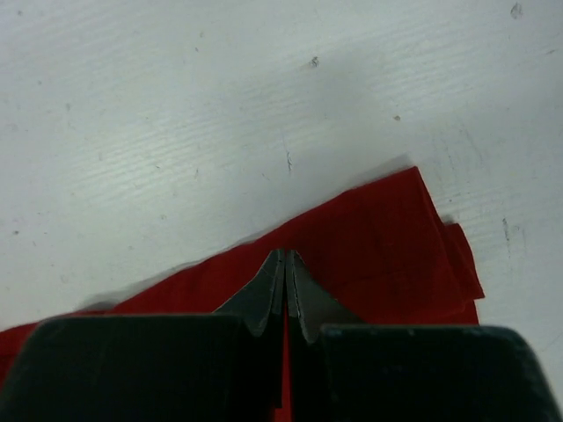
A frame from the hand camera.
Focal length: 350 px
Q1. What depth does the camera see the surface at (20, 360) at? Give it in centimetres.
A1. 3.2

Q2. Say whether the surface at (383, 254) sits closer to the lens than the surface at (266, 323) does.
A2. no

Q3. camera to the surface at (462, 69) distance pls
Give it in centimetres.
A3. 13.3

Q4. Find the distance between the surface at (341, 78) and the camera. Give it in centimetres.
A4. 14.0

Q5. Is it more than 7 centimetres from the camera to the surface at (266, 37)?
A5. yes

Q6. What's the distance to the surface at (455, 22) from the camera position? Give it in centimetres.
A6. 12.9

